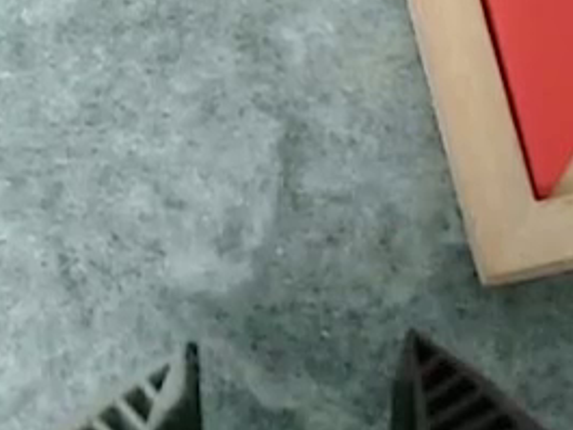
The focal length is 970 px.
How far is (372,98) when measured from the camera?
5.51 inches

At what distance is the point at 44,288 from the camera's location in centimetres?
14.1

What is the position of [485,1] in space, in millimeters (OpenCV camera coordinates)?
(28, -30, 137)

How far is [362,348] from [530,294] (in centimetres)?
2.4

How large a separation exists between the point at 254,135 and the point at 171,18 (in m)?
0.023

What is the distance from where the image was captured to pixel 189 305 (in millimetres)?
137

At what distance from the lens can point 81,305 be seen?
0.458 feet

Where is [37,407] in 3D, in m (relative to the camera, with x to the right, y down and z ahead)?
(-0.035, 0.027, 0.137)

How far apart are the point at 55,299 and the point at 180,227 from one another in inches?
0.81

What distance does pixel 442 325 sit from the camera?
0.132 meters

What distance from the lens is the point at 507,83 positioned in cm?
13.4

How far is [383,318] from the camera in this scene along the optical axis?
13.3 centimetres

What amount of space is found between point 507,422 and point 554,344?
2.7 centimetres

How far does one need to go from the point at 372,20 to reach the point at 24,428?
76mm

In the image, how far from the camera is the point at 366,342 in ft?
0.435

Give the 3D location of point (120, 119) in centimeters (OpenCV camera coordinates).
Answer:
(-2.5, -1.4, 14.5)

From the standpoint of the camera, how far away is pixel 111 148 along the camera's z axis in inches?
5.67
